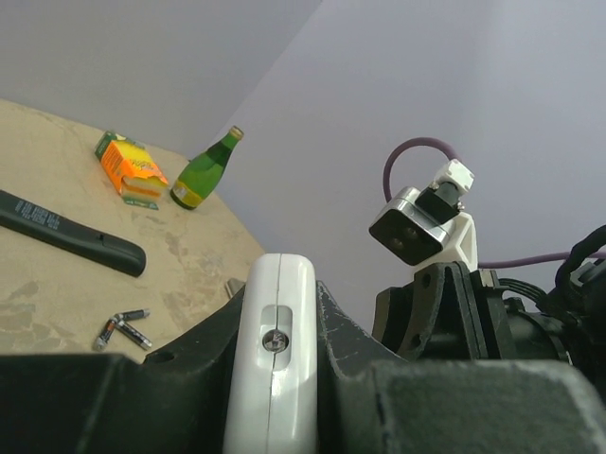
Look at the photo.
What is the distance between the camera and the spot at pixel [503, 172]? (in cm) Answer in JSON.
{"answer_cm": 71.4}
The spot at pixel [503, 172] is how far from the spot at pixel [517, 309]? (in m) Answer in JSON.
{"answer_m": 0.583}
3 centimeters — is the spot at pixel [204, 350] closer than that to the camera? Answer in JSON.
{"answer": false}
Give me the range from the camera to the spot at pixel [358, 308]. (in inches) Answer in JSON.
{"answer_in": 32.0}
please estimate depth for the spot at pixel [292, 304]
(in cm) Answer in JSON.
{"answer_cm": 8.1}
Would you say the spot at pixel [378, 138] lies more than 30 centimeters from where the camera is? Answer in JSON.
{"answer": true}
